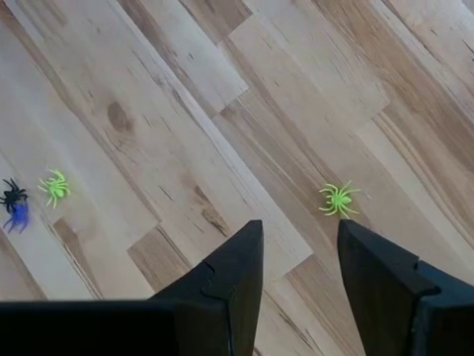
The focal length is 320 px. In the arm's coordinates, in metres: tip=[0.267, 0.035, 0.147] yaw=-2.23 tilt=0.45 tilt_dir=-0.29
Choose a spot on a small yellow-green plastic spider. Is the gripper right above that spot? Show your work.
Small yellow-green plastic spider: pixel (340, 199)
Where the gripper would land: (319, 213)
Offset right in the picture ≈ 0.016 m
Offset up in the picture ≈ 0.011 m
Picture right, in the arm's axes = (cos(yaw), sin(yaw)) = (cos(-2.23), sin(-2.23)) = (-0.612, -0.790)
Picture up, in the arm's axes = (-sin(yaw), cos(yaw)) = (0.790, -0.612)
Move = offset right · picture right + offset up · picture up = 0.016 · (-0.612, -0.790) + 0.011 · (0.790, -0.612) = (-0.001, -0.019) m
Goal = tip + move = (0.267, 0.035) + (-0.001, -0.019) = (0.266, 0.016) m
Distance to move = √((-0.001)² + (-0.019)²) = 0.019 m
Lined up (within 0.02 m)? 0.019 < 0.02, so yes
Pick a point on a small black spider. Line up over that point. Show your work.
Small black spider: pixel (15, 194)
Where the gripper would land: (319, 213)
Offset right in the picture ≈ -0.285 m
Offset up in the picture ≈ 0.013 m
Picture right, in the arm's axes = (cos(yaw), sin(yaw)) = (cos(-2.23), sin(-2.23)) = (-0.612, -0.790)
Picture up, in the arm's axes = (-sin(yaw), cos(yaw)) = (0.790, -0.612)
Move = offset right · picture right + offset up · picture up = -0.285 · (-0.612, -0.790) + 0.013 · (0.790, -0.612) = (0.185, 0.217) m
Goal = tip + move = (0.267, 0.035) + (0.185, 0.217) = (0.452, 0.252) m
Distance to move = √(0.185² + 0.217²) = 0.285 m
Lined up already (within 0.02 m)? 0.285 ≥ 0.02, so no
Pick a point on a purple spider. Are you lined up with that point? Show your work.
Purple spider: pixel (19, 217)
Where the gripper would land: (319, 213)
Offset right in the picture ≈ -0.280 m
Offset up in the picture ≈ -0.008 m
Picture right, in the arm's axes = (cos(yaw), sin(yaw)) = (cos(-2.23), sin(-2.23)) = (-0.612, -0.790)
Picture up, in the arm's axes = (-sin(yaw), cos(yaw)) = (0.790, -0.612)
Move = offset right · picture right + offset up · picture up = -0.280 · (-0.612, -0.790) + (-0.008) · (0.790, -0.612) = (0.165, 0.226) m
Goal = tip + move = (0.267, 0.035) + (0.165, 0.226) = (0.432, 0.261) m
Distance to move = √(0.165² + 0.226²) = 0.280 m
Lined up (within 0.02 m)? 0.280 ≥ 0.02, so no
